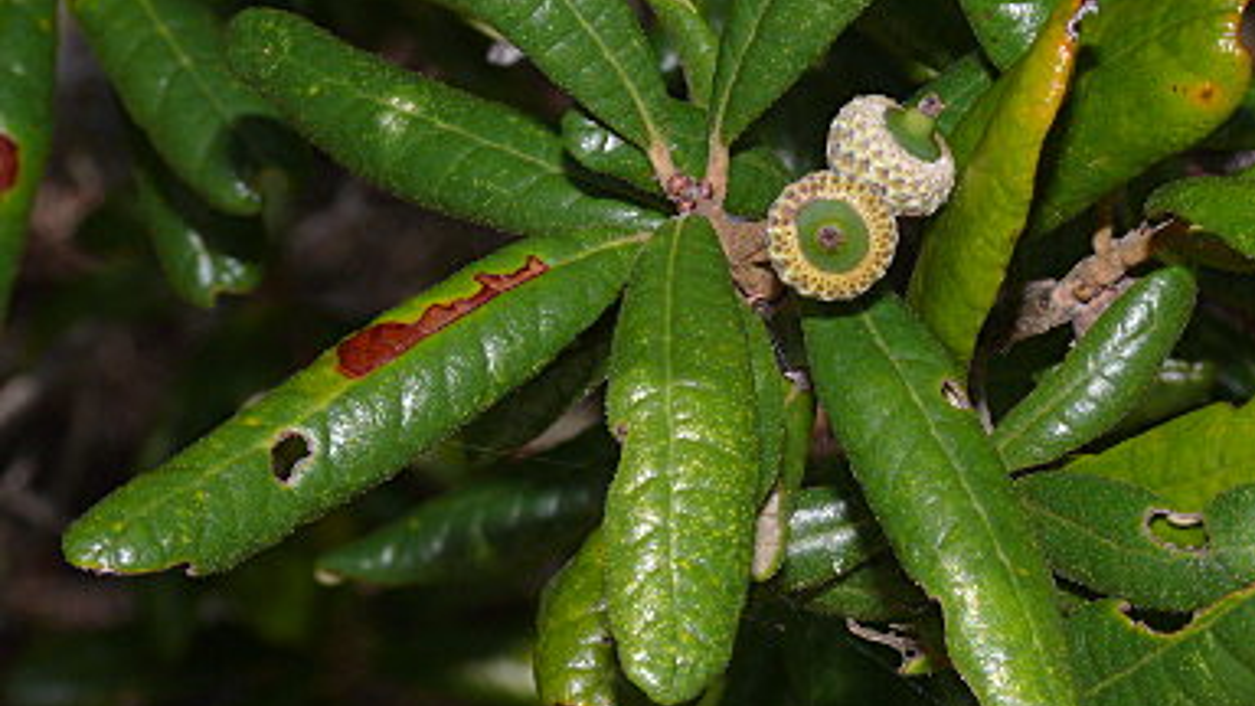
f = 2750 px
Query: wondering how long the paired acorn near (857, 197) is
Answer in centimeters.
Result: 2.1 centimeters.
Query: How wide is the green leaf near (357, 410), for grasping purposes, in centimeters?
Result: 1.2 centimeters.
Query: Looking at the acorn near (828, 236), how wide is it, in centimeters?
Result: 1.2 centimeters.
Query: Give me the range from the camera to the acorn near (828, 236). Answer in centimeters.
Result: 24.5 centimeters.
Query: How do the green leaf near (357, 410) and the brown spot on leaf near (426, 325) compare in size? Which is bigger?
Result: The green leaf.
